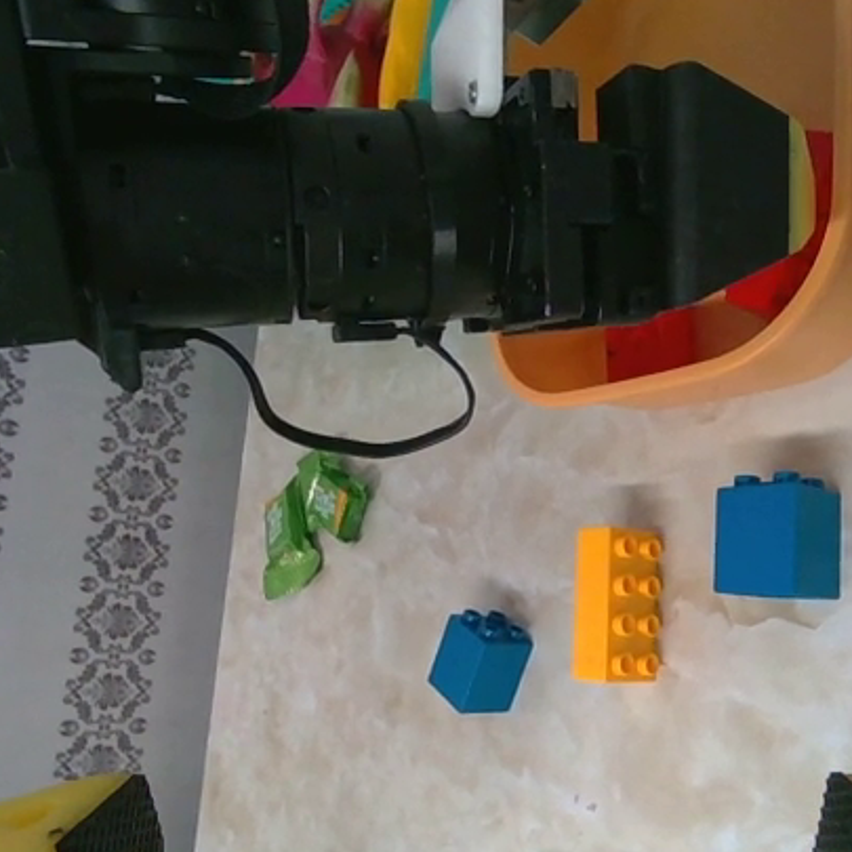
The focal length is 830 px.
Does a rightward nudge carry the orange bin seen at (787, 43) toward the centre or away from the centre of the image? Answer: away from the centre
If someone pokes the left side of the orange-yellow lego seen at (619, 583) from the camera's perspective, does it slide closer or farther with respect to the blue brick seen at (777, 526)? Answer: closer
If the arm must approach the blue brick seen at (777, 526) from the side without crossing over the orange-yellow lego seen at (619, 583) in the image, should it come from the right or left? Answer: right
